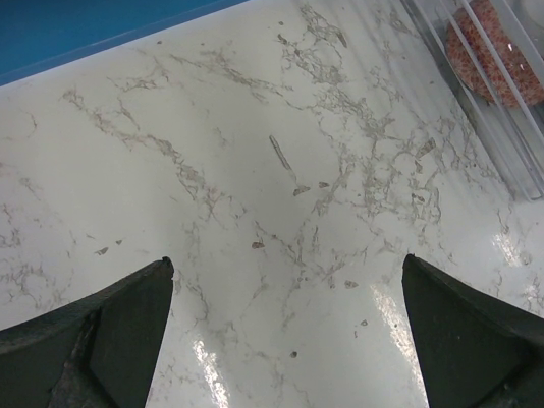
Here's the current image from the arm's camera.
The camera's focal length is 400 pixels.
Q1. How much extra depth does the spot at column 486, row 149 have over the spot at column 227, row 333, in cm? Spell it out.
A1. Six centimetres.

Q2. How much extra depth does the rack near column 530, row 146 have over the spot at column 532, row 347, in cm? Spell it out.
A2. Thirty-one centimetres.

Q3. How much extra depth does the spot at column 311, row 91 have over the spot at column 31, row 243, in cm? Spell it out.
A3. Five centimetres.

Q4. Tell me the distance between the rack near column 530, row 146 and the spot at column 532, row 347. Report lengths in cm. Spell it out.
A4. Thirty-eight centimetres.

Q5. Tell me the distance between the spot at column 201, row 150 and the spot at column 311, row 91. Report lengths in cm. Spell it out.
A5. Twelve centimetres.

